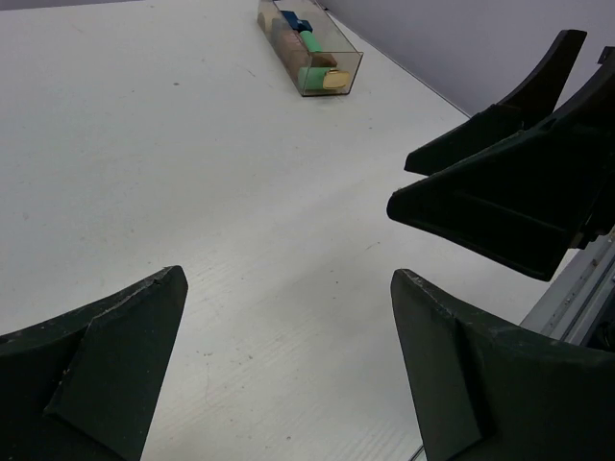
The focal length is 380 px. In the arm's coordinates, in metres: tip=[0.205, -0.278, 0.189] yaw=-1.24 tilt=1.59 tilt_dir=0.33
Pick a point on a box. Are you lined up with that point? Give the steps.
Box: pixel (321, 61)
Where the gripper would land if lowered vertically: (234, 404)
Error right in the image ≈ 0.060 m
Error up in the image ≈ 0.430 m
Image right, in the arm's axes = (cos(yaw), sin(yaw)) = (cos(-1.24), sin(-1.24)) = (0.325, -0.946)
Image up, in the arm's axes = (-sin(yaw), cos(yaw)) = (0.946, 0.325)
Move = error right · image right + error up · image up = 0.060 · (0.325, -0.946) + 0.430 · (0.946, 0.325) = (0.426, 0.083) m
New position = tip + move = (0.205, -0.278) + (0.426, 0.083) = (0.631, -0.195) m
Length of the move = √(0.426² + 0.083²) = 0.434 m
Lined up (within 0.02 m)? 0.434 ≥ 0.02, so no
